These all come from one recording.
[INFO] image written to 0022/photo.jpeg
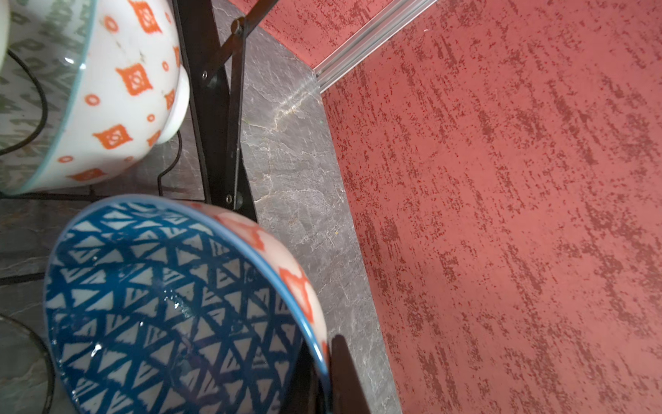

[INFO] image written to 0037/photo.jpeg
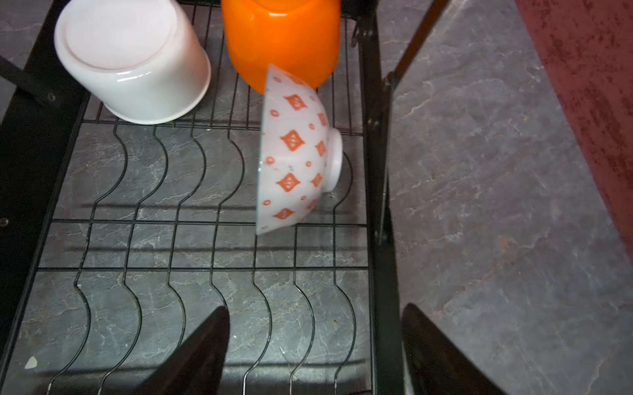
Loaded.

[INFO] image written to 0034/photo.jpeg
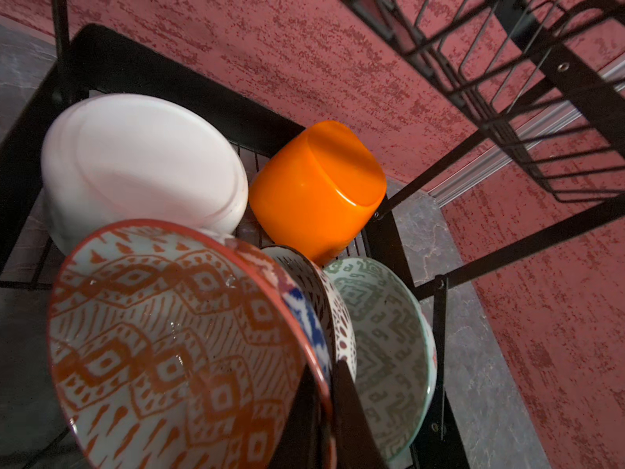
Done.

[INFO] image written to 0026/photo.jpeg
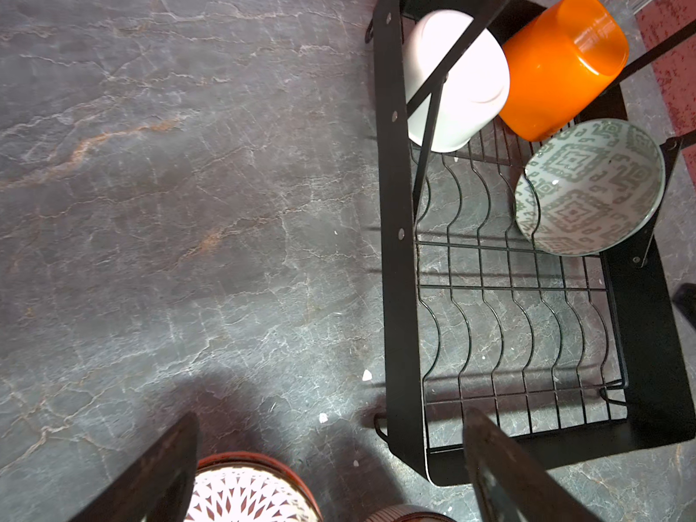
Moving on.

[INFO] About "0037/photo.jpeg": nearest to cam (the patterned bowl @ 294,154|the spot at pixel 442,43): patterned bowl @ 294,154
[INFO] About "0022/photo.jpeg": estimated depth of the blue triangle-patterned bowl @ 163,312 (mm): 123
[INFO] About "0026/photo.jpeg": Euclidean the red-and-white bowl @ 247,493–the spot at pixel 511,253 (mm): 323
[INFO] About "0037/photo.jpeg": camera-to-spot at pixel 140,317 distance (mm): 198
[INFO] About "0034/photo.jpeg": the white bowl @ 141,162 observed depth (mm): 145
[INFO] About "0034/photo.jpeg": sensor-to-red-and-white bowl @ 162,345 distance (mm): 137
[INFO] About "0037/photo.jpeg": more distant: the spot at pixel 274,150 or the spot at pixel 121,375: spot at pixel 121,375
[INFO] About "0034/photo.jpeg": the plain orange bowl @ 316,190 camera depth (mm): 206
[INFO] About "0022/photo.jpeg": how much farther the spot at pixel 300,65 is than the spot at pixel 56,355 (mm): 363
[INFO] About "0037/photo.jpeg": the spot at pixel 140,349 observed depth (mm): 192
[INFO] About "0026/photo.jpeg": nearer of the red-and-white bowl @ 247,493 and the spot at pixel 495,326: red-and-white bowl @ 247,493
